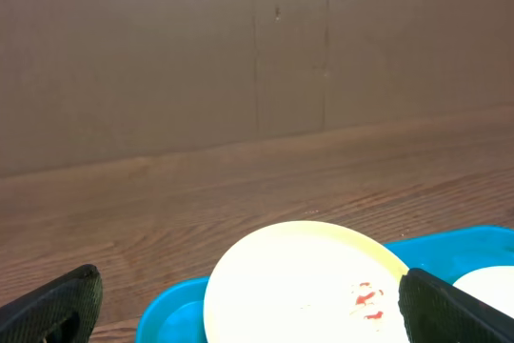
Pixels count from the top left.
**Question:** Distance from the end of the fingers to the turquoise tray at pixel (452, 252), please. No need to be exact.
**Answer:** 32 centimeters

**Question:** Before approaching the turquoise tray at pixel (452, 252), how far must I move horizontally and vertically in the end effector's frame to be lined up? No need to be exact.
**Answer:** 22 centimeters right, 15 centimeters down

